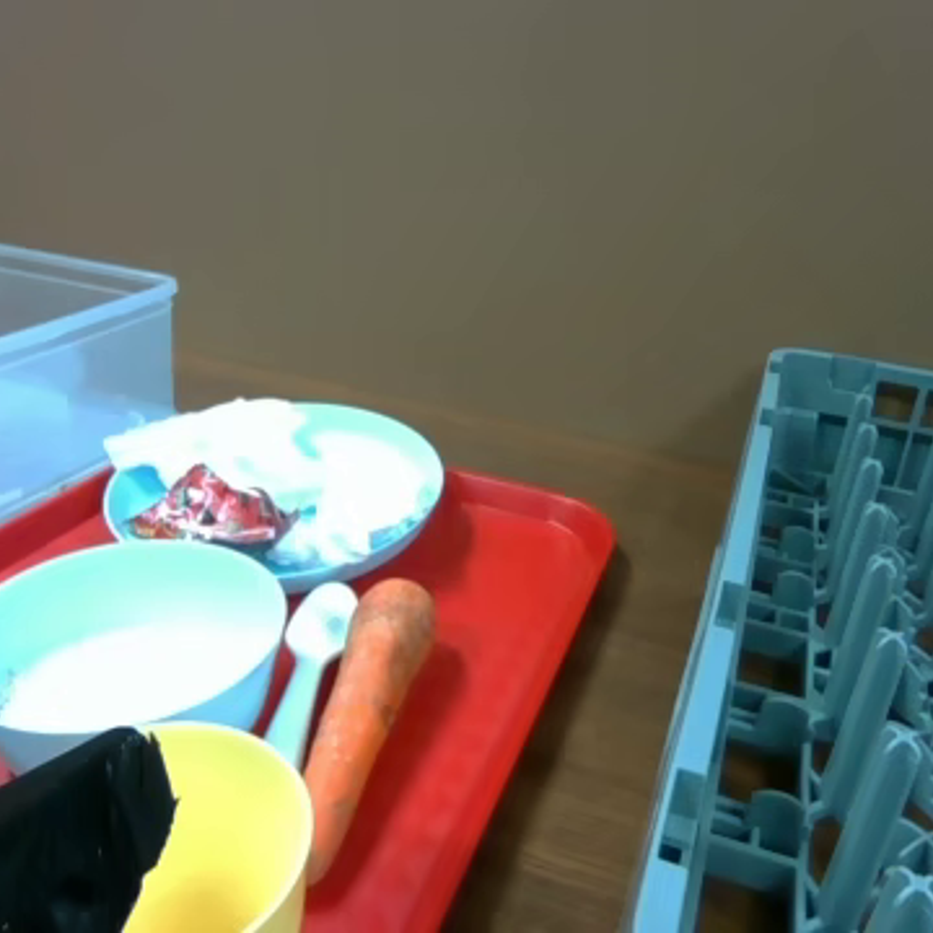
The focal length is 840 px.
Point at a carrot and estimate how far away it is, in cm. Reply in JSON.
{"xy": [366, 701], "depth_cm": 32.5}
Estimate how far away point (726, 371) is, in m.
0.60
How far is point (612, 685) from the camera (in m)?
0.39
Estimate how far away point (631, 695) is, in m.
0.39
